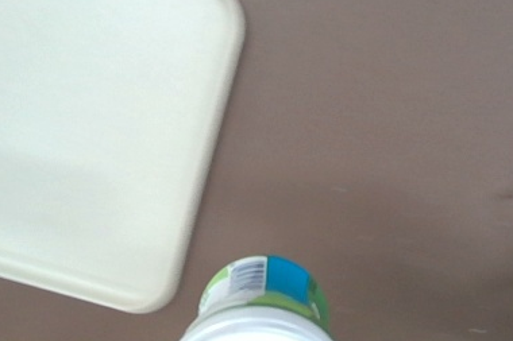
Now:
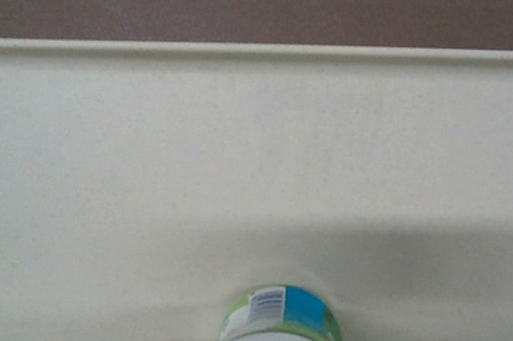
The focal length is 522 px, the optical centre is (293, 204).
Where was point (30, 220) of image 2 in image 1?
out of view
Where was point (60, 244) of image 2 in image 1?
out of view
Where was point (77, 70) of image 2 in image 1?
out of view
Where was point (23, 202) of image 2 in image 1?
out of view
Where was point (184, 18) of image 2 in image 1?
out of view
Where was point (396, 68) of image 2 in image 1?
out of view
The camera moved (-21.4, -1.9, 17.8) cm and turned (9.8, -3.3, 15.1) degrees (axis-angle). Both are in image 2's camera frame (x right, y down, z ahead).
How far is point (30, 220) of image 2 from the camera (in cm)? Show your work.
In image 1: out of view, so can't triangulate
Estimated depth ≈ 21.6 cm
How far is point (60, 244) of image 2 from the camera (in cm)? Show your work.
In image 1: out of view, so can't triangulate
Estimated depth ≈ 21.7 cm
